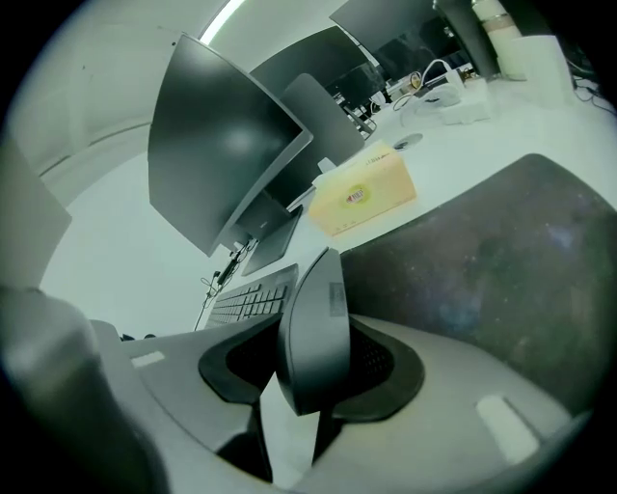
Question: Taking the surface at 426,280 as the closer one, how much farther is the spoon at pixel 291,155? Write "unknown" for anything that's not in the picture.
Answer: unknown

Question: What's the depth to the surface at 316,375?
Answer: approx. 0.070 metres

